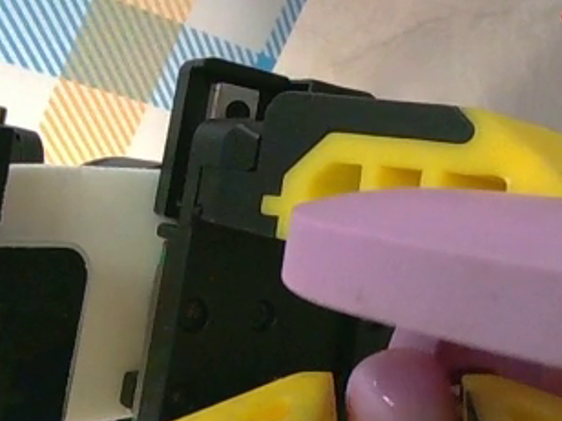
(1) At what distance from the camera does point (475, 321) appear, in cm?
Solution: 5.8cm from the camera.
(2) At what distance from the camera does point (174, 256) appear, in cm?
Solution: 14.2cm from the camera.
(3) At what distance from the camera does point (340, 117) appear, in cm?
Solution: 11.7cm from the camera.
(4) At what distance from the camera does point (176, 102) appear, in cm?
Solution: 15.4cm from the camera.
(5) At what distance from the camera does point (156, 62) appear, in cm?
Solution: 70.2cm from the camera.
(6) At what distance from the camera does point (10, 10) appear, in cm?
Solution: 63.0cm from the camera.
